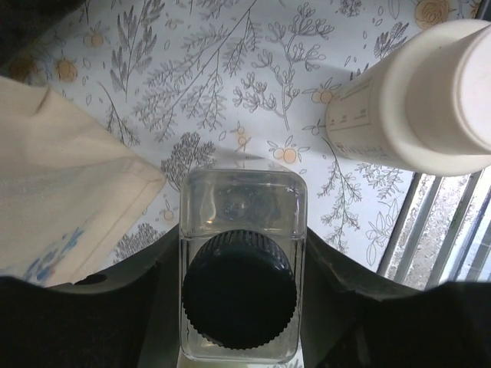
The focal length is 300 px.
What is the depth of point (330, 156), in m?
0.257
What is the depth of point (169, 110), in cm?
25.9
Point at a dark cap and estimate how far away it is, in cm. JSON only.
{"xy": [239, 289], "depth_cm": 9.0}
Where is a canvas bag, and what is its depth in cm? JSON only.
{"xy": [75, 188], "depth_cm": 18.3}
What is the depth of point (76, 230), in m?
0.219
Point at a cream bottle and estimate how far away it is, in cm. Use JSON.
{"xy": [415, 114], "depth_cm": 12.1}
